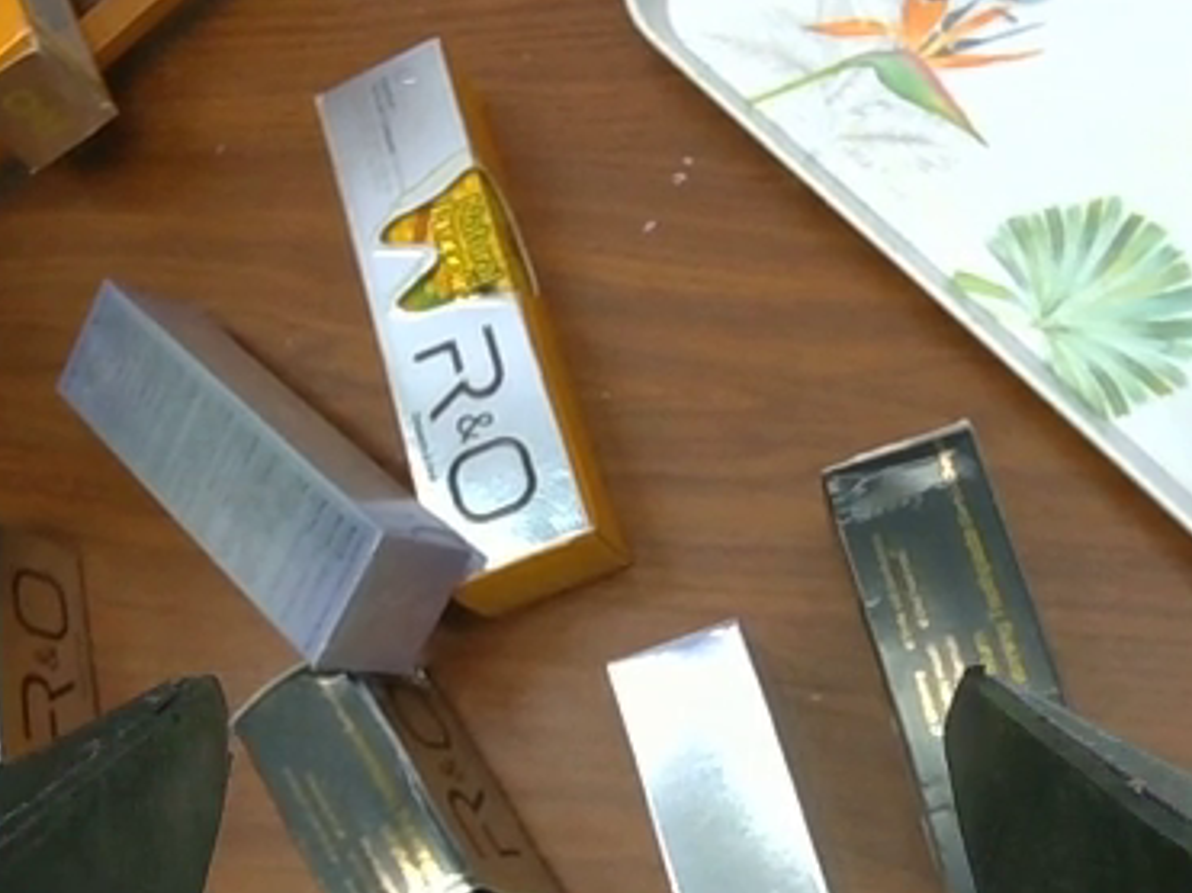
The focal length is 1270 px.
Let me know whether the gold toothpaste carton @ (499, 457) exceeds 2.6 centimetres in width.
Yes.

